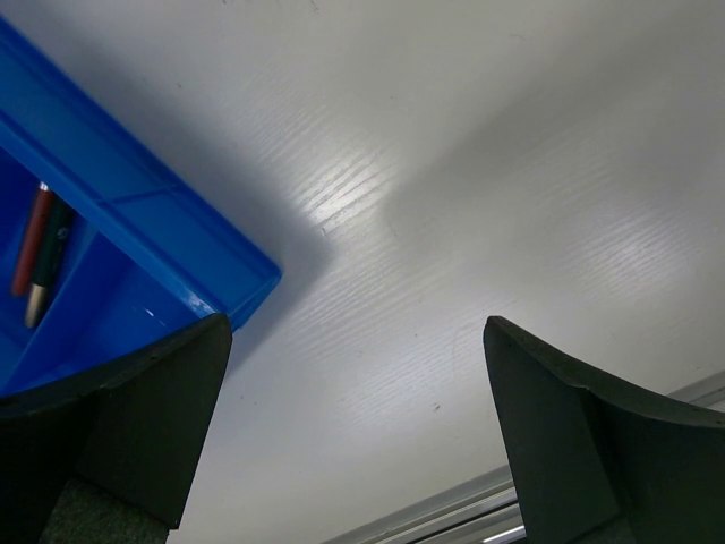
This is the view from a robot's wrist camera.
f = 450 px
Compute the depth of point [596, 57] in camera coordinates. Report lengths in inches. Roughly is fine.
8 inches.
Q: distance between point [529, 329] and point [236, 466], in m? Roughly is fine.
0.24 metres.
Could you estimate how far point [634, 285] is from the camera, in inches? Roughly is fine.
10 inches.
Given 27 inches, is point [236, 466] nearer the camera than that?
Yes.
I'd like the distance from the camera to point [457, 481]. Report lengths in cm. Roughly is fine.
31 centimetres.
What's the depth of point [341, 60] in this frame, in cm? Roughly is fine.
24 centimetres.
